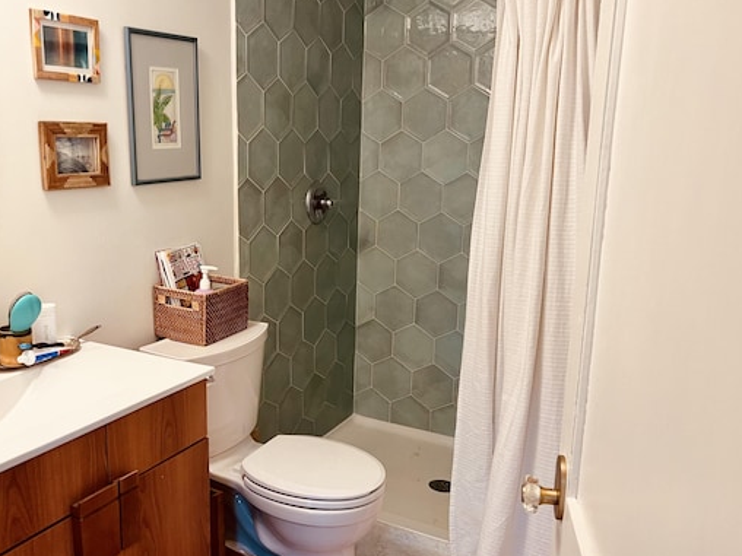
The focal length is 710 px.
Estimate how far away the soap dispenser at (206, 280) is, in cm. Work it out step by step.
Edges: (209, 265), (205, 293)
Actual span: about 8.7 cm
Span in pixels = sqrt((209 - 205)^2 + (293 - 265)^2) = 28 px
Depth = focal length * actual span / span in pixels = 710 * 8.7 / 28 = 220.6 cm
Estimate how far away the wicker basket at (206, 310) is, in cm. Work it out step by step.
Edges: (153, 310), (249, 310)
Actual span: about 28.8 cm
Span in pixels = 249 - 153 = 96 px
Depth = focal length * actual span / span in pixels = 710 * 28.8 / 96 = 213.0 cm
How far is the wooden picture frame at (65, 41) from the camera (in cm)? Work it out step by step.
Edges: (64, 13), (64, 81)
Actual span: about 17.1 cm
Span in pixels = 81 - 13 = 68 px
Depth = focal length * actual span / span in pixels = 710 * 17.1 / 68 = 178.5 cm
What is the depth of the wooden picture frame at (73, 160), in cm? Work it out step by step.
Edges: (40, 156), (108, 156)
Actual span: about 17.9 cm
Span in pixels = 108 - 40 = 68 px
Depth = focal length * actual span / span in pixels = 710 * 17.9 / 68 = 186.9 cm
